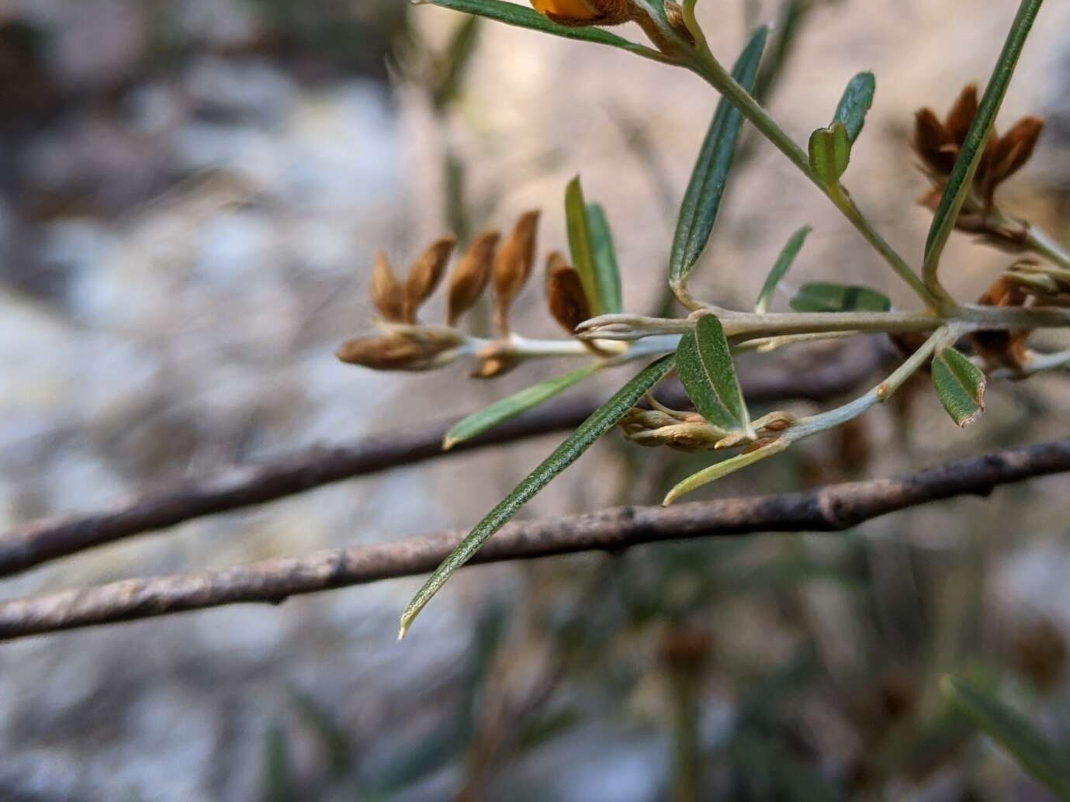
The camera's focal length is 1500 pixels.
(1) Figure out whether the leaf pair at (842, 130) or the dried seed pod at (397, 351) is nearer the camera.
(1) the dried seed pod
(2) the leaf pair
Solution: 2
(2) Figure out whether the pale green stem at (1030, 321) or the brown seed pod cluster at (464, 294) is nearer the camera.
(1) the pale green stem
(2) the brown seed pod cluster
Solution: 1
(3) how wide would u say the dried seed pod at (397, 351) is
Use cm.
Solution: 0.4 cm
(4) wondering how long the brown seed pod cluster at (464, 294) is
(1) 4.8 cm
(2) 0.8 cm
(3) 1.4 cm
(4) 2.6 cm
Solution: 4
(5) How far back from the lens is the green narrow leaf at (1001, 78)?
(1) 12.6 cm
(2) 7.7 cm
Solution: 1
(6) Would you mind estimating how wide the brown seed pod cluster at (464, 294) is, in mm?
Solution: 15 mm
